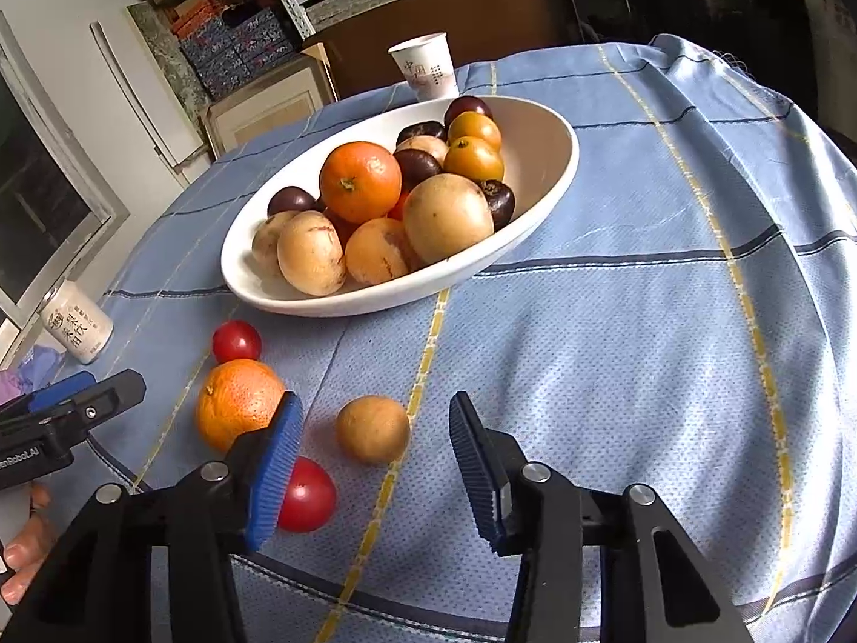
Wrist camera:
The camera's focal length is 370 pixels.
If a laser pointer held at the paper cup near (427,66) put its dot on the red tomato near (236,340), in which direction across the image was it shining, left or right?
[a] left
[b] right
-> [a]
First claim: the paper cup near (427,66) is not nearer the camera than the red tomato near (236,340). Second claim: the red tomato near (236,340) is not nearer the camera than the paper cup near (427,66). Which is accurate, the second claim or the first claim?
[a] the second claim
[b] the first claim
-> [b]
Pushed sideways the long way to the frame's border, which border does the red tomato near (236,340) hit, right or left?
[a] right
[b] left
-> [a]
If someone blew on the drink can near (79,327) from the side facing the middle of the photo, which way would it drift in the image, right or left?
[a] left
[b] right
-> [a]
If the drink can near (79,327) stays put and the small brown fruit near (373,430) is nudged sideways toward it, is the small brown fruit near (373,430) nudged left or right?
[a] left
[b] right
-> [a]
